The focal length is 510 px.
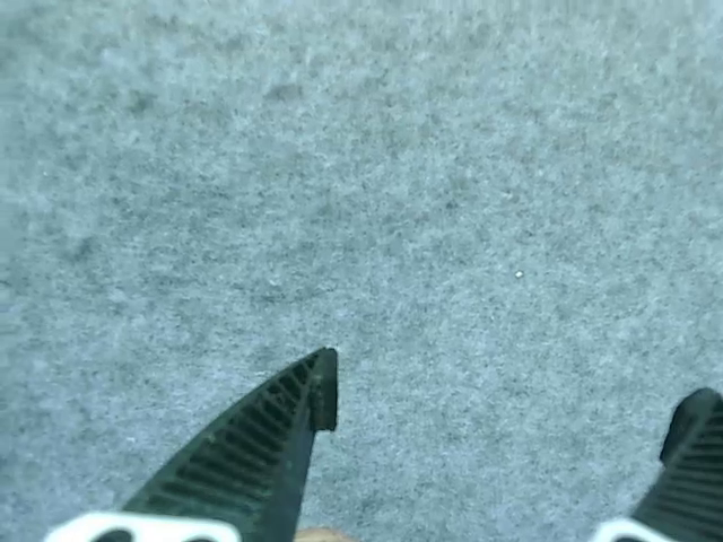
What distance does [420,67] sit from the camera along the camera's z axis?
16.4 centimetres

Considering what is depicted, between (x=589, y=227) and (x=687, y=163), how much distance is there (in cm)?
4.1

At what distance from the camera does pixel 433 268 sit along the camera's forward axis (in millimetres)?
172

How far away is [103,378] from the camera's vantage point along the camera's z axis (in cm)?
16.6

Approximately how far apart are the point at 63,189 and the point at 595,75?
17.5 cm

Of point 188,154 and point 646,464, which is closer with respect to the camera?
point 188,154

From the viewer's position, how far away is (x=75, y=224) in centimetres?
16.0

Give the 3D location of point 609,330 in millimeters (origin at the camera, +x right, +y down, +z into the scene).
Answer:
(83, 20, 181)

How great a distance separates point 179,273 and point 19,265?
0.048 metres

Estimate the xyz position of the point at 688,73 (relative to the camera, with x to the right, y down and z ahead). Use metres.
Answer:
(0.107, -0.068, 0.173)

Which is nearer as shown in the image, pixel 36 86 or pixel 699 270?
pixel 36 86

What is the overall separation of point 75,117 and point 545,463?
0.193 meters

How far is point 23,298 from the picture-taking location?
0.161 m

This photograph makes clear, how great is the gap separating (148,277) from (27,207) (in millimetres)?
41

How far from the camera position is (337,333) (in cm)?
17.2

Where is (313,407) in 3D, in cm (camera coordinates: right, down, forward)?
(-1.3, 3.0, 11.2)

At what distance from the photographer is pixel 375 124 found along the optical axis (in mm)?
164

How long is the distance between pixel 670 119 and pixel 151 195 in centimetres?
17.4

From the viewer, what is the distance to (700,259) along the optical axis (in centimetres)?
18.1

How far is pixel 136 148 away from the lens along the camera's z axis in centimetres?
15.8

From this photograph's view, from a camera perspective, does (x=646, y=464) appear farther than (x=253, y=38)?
Yes
